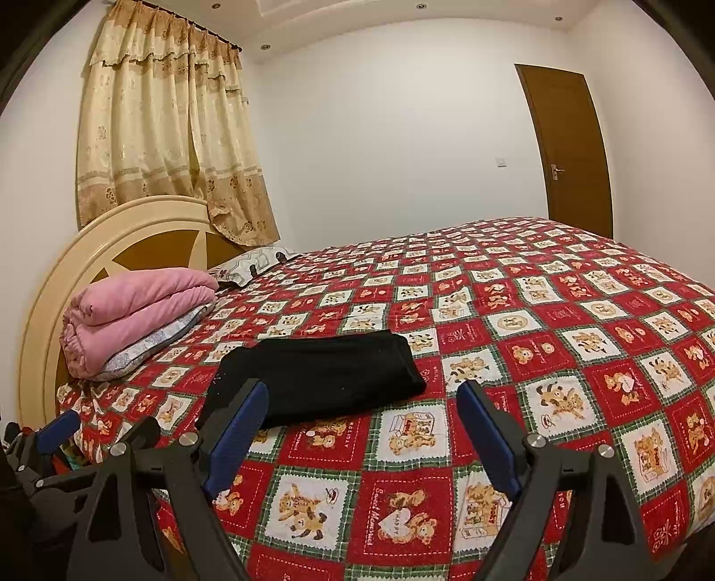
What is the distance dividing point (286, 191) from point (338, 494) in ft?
7.92

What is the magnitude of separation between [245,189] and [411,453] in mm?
1770

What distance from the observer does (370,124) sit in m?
1.95

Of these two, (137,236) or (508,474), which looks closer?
(508,474)

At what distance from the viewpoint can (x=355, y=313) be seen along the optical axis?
578 millimetres

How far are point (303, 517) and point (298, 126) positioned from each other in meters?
2.59

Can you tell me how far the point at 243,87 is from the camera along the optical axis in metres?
1.62

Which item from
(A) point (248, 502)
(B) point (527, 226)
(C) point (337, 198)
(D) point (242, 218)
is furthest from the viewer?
(C) point (337, 198)

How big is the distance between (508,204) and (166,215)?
2.45m

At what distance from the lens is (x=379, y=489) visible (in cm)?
21.4

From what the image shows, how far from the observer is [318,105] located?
193.0 cm

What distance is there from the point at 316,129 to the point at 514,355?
2.39 meters

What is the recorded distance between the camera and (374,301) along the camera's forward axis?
2.044 ft

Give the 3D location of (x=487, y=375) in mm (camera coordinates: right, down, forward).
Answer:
(157, 82, 305)

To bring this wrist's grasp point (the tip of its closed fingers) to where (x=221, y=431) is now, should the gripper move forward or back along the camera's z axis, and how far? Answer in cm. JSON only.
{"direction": "back", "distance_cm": 5.0}

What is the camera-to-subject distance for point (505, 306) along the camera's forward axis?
0.45m

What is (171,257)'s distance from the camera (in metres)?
1.05

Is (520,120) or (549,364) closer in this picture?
(549,364)

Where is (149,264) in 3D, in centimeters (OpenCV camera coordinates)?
(-89.3, -18.6, 92.1)

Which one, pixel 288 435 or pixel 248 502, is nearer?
pixel 248 502

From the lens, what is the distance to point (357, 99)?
188.1cm

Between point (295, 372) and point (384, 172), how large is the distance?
6.960 ft

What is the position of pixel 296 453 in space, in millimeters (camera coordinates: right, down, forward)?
(-68, 160, 268)

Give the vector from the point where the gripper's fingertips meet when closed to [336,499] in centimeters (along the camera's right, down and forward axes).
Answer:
(-2.1, 14.0, 8.2)

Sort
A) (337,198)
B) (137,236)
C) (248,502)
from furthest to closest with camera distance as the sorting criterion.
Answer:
(337,198), (137,236), (248,502)

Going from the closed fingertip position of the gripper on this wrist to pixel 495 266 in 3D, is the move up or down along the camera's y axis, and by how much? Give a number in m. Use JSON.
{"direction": "up", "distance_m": 0.144}

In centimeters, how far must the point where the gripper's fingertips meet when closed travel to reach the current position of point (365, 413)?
19.9
